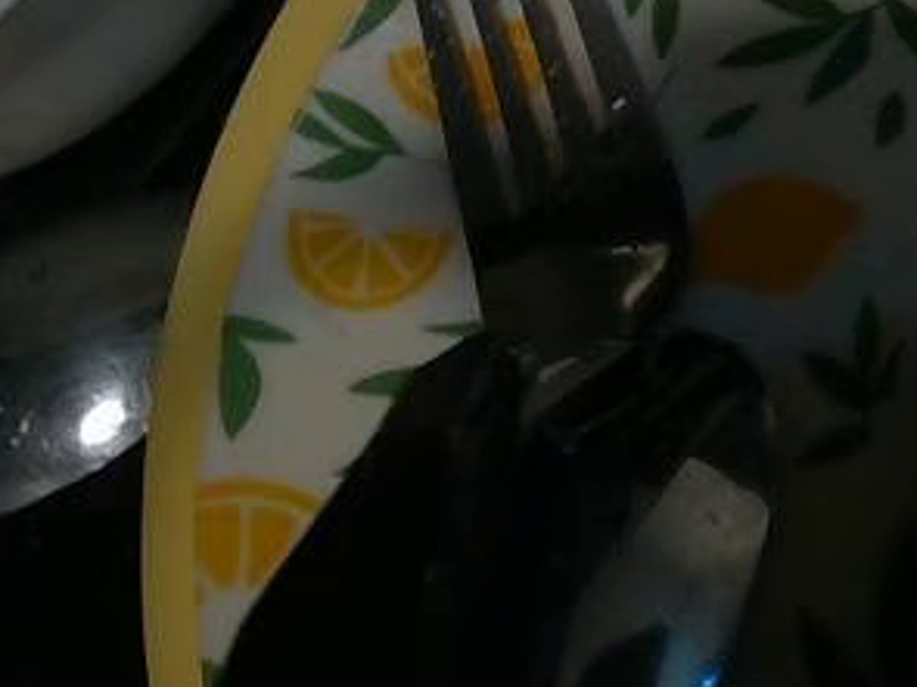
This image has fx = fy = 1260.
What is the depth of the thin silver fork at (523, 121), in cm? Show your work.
Physical size ≈ 2.0 cm
Endpoints: (447, 138), (644, 95)
Size in the image = sqrt((644 - 447)^2 + (138 - 95)^2) = 202 px
Depth = focal length * physical size / size in the image = 1260 * 2.0 / 202 = 12.5 cm
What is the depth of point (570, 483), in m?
0.098
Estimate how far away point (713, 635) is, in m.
0.092
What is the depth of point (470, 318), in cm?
12.5
